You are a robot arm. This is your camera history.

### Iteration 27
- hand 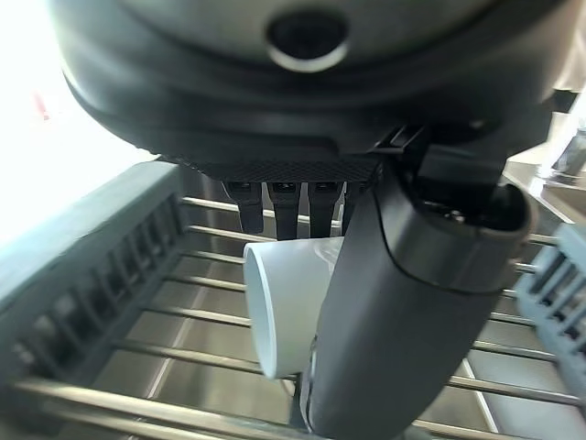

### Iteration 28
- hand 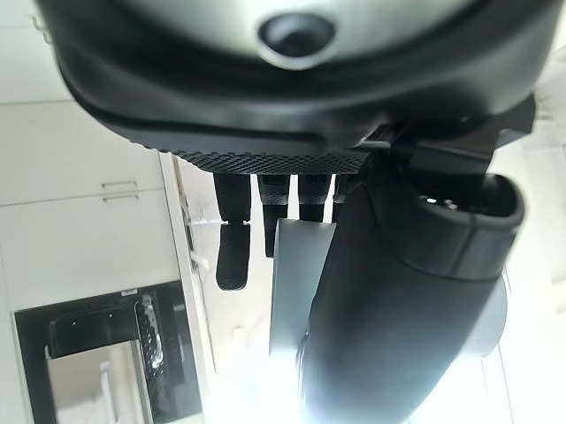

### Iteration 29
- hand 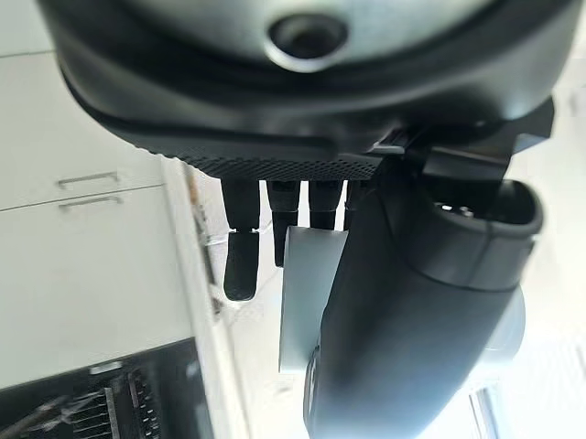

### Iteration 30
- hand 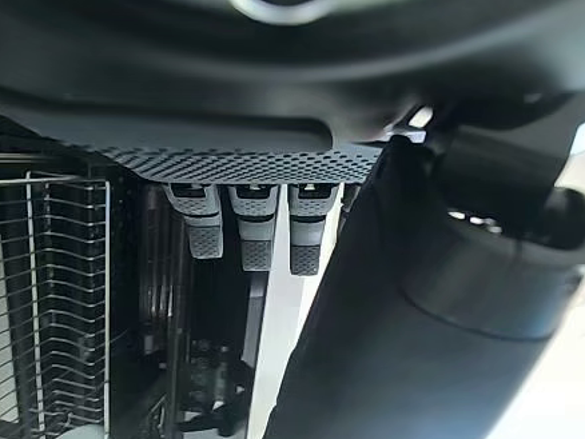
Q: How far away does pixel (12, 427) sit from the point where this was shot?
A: ~0.552 m
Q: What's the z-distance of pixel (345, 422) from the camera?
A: ~0.071 m
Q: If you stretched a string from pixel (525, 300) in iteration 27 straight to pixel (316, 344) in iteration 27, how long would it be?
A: ~0.249 m
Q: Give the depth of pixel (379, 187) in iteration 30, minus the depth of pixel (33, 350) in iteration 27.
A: -0.076 m
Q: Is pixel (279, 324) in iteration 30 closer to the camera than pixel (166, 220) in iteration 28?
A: yes
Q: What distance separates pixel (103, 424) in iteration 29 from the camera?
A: ~0.615 m
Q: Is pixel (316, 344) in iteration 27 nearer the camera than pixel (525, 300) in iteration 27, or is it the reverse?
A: pixel (316, 344) in iteration 27
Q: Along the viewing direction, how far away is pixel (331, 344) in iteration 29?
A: ~0.086 m
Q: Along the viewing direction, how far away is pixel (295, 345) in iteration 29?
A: ~0.133 m
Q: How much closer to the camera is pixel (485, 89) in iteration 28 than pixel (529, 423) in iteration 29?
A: 1.242 m
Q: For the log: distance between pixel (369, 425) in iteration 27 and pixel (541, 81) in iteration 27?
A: ~0.101 m
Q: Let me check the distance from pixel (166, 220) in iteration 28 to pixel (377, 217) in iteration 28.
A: ~1.238 m
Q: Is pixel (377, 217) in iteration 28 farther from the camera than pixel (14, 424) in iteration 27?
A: no
